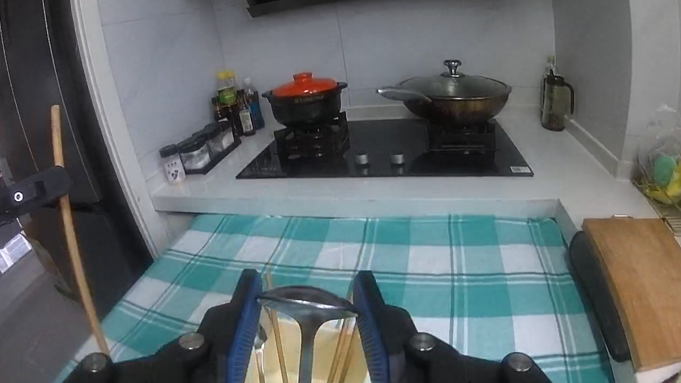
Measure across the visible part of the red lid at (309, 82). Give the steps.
Actual size ≈ 17.0 cm
Endpoints: (274, 88), (332, 79)
Size in the image = √((332 − 274)² + (88 − 79)²) = 59 px
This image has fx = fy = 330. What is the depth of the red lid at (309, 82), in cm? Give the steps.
Depth = focal length × actual size ÷ size in the image = 330 × 17.0 ÷ 59 = 95.1 cm
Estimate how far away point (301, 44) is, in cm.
112.5
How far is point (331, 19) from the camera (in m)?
1.049
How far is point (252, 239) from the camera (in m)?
0.707
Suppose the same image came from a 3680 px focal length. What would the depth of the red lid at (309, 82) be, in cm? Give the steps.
Depth = focal length × actual size ÷ size in the image = 3680 × 17.0 ÷ 59 = 1060.3 cm
